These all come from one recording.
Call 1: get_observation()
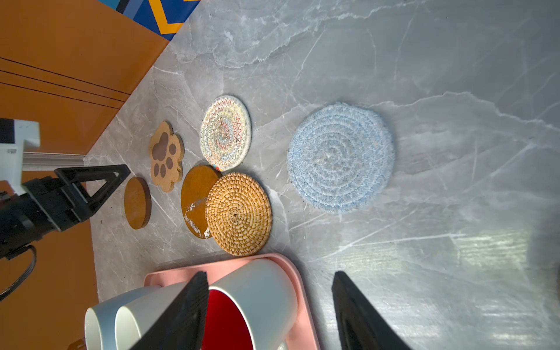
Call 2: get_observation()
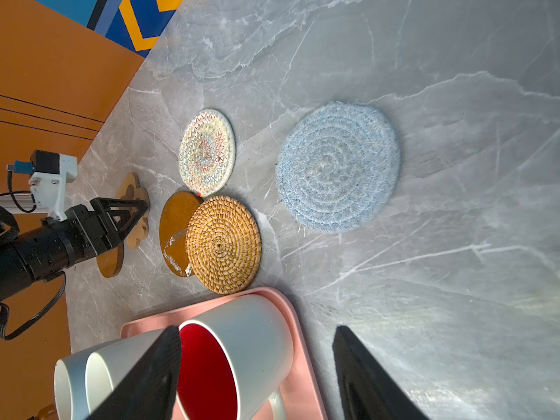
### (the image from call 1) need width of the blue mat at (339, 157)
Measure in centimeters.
10.7 cm

